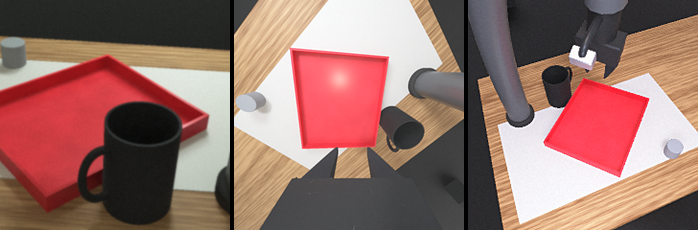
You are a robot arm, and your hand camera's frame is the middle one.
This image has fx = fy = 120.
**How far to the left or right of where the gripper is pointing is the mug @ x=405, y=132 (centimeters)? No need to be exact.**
Right: 16 centimeters

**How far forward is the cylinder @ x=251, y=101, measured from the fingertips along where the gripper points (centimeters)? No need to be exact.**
13 centimeters

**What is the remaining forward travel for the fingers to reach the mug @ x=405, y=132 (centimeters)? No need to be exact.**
18 centimeters

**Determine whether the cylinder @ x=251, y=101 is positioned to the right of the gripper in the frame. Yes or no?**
No

